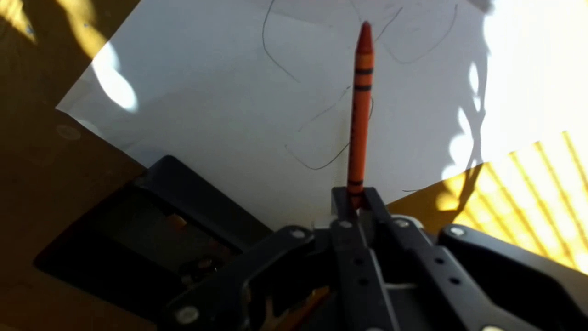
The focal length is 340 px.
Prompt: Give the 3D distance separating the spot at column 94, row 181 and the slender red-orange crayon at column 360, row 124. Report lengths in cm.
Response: ~24.5 cm

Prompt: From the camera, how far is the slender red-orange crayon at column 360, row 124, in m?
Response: ~0.149 m

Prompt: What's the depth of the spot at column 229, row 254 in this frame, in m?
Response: ~0.331 m

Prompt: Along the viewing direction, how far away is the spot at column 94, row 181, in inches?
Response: ~11.3 in

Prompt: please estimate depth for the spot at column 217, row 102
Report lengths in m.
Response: ~0.223 m

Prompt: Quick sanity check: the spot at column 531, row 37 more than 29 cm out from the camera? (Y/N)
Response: N

